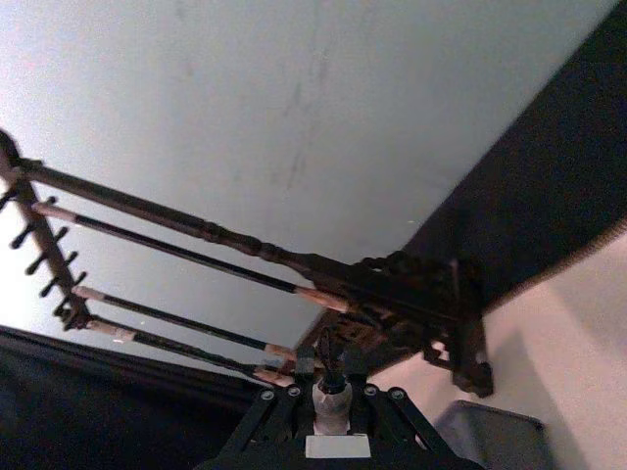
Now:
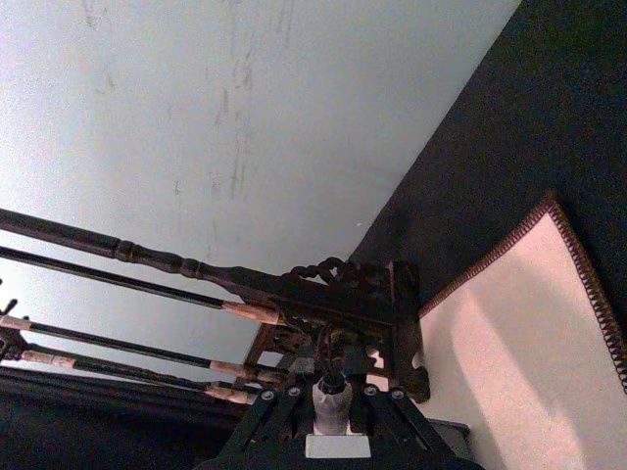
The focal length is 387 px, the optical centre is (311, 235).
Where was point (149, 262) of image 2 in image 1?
[231, 244]
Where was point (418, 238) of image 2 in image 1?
[481, 237]
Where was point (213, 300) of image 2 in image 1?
[285, 283]
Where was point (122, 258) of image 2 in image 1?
[208, 238]
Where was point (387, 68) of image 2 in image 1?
[463, 67]
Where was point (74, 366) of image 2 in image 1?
[134, 339]
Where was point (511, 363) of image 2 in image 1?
[595, 363]
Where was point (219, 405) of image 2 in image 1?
[246, 391]
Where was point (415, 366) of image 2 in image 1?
[479, 361]
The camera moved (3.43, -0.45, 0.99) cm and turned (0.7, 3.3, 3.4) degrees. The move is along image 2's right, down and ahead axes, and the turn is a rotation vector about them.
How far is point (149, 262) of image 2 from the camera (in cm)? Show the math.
Match in image 1: (231, 244)
Lens distortion: small
Corrected for the turn = (231, 244) rotated by (-0.7, -3.3, -3.4) degrees = (208, 254)
Parallax in x = 208 - 149 = 59 px
Pixels from centre = 208 - 311 = -103 px
Depth = (focal length * move right - pixels from centre * move ahead) / parallax = (387 * 3.43 - (-103) * 0.99) / 59 = (1327.41 - (-101.97)) / 59 = 1429.38 / 59 = 24.2 cm
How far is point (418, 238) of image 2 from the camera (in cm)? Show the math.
Match in image 1: (481, 237)
Lens distortion: small
Corrected for the turn = (481, 237) rotated by (-0.7, -3.3, -3.4) degrees = (455, 232)
Parallax in x = 455 - 418 = 37 px
Pixels from centre = 455 - 311 = 144 px
Depth = (focal length * move right - pixels from centre * move ahead) / parallax = (387 * 3.43 - 144 * 0.99) / 37 = (1327.41 - 142.56) / 37 = 1184.85 / 37 = 32.0 cm
